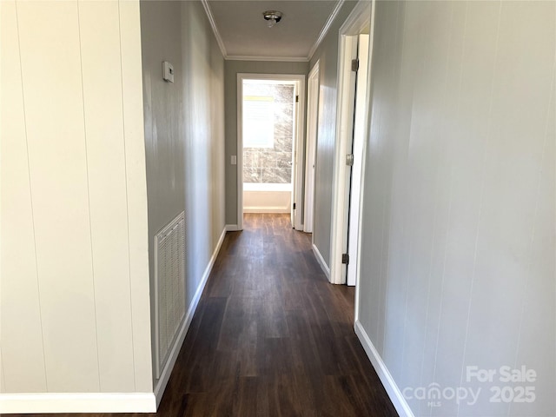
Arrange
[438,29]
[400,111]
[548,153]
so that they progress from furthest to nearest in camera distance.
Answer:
1. [400,111]
2. [438,29]
3. [548,153]

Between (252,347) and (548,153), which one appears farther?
(252,347)

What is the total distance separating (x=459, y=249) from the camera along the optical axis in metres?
1.26

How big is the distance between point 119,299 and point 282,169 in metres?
5.58

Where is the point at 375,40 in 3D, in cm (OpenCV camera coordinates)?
(55, -95, 216)

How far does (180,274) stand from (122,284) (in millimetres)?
592

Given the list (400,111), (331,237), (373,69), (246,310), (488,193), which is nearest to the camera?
(488,193)

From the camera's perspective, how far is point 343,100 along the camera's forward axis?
10.2 feet

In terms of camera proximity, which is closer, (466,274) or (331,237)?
(466,274)

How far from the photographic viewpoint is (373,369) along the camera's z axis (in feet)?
6.83

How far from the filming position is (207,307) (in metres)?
2.87

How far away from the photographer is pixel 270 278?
3.52 meters

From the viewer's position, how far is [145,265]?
1.63 metres

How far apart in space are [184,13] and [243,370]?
6.98ft

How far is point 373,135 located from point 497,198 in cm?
117

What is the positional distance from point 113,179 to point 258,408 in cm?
122

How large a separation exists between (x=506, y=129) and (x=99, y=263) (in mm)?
1569

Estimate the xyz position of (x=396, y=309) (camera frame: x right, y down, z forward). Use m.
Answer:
(0.56, 0.48, 1.82)

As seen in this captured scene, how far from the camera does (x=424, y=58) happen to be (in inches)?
60.3

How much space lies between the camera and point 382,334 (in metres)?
2.00

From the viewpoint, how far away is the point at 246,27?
375cm

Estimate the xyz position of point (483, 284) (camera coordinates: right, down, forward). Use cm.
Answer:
(61, 22, 113)

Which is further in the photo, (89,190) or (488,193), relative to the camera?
(89,190)
